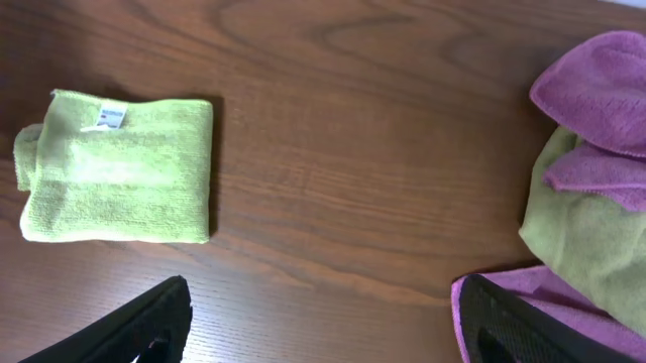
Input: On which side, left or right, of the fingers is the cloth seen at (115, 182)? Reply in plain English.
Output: For the cloth seen at (115, 182), it's left.
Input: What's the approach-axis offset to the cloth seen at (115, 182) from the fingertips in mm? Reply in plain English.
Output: Still 187 millimetres.
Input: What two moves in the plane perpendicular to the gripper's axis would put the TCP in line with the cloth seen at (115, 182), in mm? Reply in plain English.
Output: It's 182 millimetres left and 50 millimetres down.
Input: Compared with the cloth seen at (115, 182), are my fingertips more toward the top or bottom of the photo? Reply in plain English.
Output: The fingertips are nearer the bottom of the photo than the cloth seen at (115, 182).
